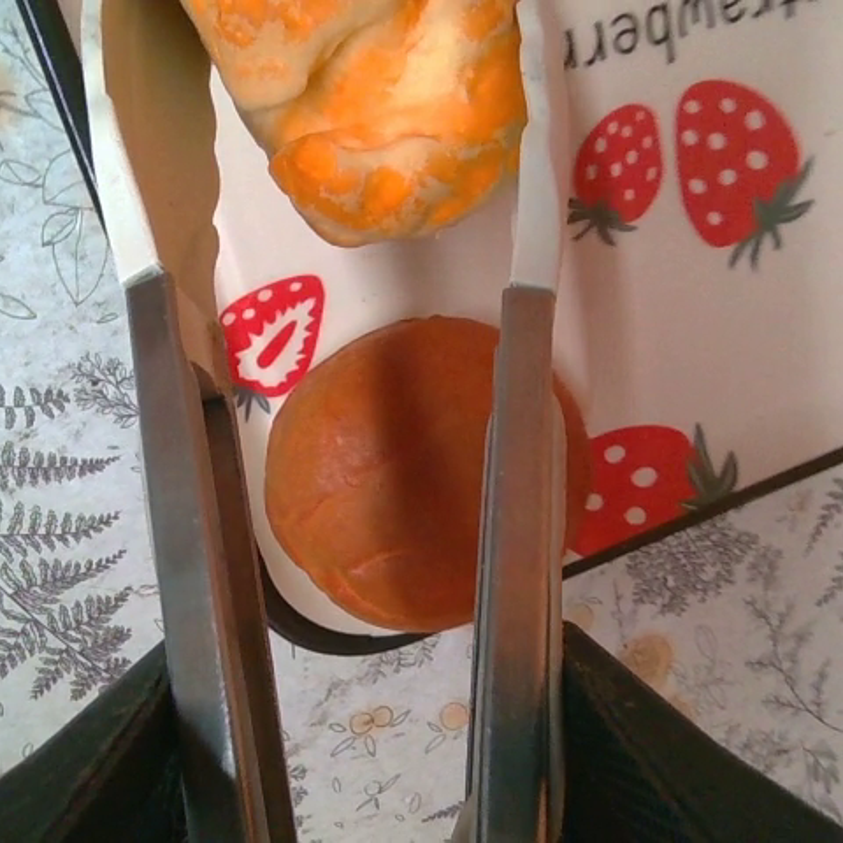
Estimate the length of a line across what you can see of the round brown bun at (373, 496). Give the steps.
Real span ~ 8.3 cm
Edge pixels: (362, 619), (389, 325)
Span in pixels = sqrt((389 - 362)**2 + (619 - 325)**2) = 295 px
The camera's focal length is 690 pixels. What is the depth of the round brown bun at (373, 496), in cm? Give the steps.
Depth = focal length * real span / span in pixels = 690 * 8.3 / 295 = 19.4 cm
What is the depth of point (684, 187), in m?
0.220
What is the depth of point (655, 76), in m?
0.208
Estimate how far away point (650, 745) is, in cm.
6.0
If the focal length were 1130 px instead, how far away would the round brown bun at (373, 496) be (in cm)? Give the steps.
Depth = focal length * real span / span in pixels = 1130 * 8.3 / 295 = 31.8 cm
